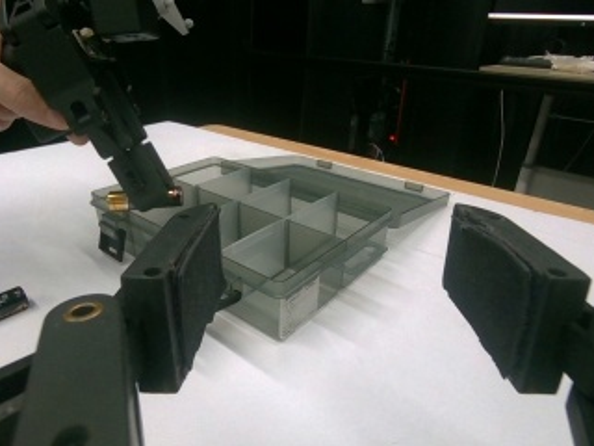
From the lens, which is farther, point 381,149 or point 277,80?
point 381,149

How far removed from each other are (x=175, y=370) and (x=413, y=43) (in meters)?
1.86

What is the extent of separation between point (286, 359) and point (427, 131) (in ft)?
5.39

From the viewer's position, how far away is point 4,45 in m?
0.23

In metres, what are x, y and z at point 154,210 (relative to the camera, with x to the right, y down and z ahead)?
(-0.106, -0.009, 0.304)

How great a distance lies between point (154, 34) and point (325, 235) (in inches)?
6.47

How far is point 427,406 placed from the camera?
7.59 inches

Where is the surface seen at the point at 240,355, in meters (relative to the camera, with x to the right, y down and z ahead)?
(-0.031, 0.072, 0.219)

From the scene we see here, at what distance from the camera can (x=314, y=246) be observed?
0.27m

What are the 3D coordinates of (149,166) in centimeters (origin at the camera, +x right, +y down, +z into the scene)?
(-9.4, -3.6, 25.8)

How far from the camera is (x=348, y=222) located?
13.06 inches

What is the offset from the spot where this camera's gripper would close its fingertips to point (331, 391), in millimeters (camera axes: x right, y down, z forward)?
(7, 77, 87)

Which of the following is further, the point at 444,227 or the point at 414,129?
the point at 414,129

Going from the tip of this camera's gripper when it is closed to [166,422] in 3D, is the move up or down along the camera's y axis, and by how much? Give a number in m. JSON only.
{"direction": "down", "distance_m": 0.083}

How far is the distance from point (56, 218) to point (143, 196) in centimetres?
15.5

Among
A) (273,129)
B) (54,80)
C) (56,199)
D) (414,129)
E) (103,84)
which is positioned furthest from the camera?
(414,129)

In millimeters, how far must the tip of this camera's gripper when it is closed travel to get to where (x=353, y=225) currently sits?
221

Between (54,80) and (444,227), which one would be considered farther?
(444,227)

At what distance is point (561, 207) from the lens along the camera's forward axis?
1.493ft

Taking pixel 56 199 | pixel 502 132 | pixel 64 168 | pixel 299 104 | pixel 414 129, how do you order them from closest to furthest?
pixel 56 199, pixel 64 168, pixel 299 104, pixel 502 132, pixel 414 129

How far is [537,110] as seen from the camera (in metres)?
1.55

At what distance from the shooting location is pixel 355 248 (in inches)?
9.99

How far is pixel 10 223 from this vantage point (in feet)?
1.15

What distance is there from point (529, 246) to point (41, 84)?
0.792ft

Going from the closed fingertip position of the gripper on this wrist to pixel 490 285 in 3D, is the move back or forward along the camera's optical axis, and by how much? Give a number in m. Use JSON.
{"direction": "back", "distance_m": 0.027}

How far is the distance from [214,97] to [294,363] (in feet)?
4.85

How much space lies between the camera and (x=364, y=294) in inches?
10.74
